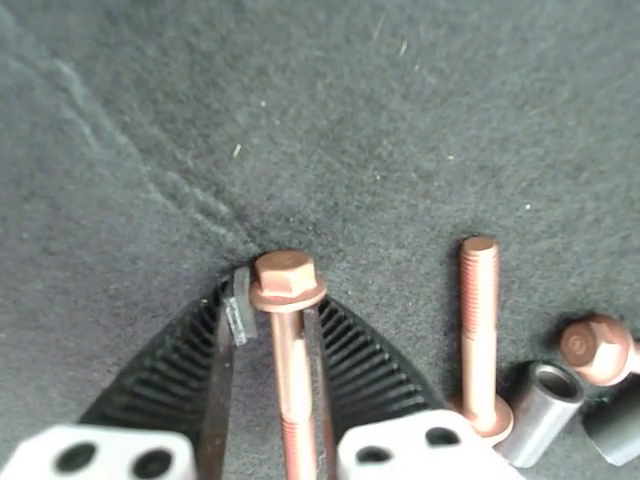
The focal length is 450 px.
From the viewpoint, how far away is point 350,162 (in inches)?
4.22

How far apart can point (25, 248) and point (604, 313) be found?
0.160 meters

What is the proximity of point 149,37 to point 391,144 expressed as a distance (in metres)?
0.057

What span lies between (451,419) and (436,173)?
0.055 metres

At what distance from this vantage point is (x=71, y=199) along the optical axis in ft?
0.378

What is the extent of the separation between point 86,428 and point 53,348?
0.081 meters

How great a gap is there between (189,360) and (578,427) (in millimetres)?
135

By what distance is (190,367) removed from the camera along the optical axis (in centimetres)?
9.3

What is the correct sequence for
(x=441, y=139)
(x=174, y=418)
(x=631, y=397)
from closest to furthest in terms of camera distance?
1. (x=174, y=418)
2. (x=441, y=139)
3. (x=631, y=397)

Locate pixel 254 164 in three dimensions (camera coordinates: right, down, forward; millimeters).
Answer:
(-13, -16, 108)

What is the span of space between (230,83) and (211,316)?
0.053 metres

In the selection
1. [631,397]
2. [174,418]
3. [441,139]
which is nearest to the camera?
[174,418]

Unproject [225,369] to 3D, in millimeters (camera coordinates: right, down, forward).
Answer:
(-19, 31, 104)

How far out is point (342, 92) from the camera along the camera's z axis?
0.326 ft

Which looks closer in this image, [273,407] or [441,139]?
[441,139]

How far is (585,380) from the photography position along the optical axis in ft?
0.458

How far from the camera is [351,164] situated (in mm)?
107

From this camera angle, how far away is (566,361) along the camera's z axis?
129 millimetres

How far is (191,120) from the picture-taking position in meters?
0.104

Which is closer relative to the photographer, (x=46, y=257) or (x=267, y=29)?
(x=267, y=29)

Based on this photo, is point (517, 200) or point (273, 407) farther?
point (273, 407)

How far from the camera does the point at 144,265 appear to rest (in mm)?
124

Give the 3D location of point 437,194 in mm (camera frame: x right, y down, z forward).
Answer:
(31, -9, 111)
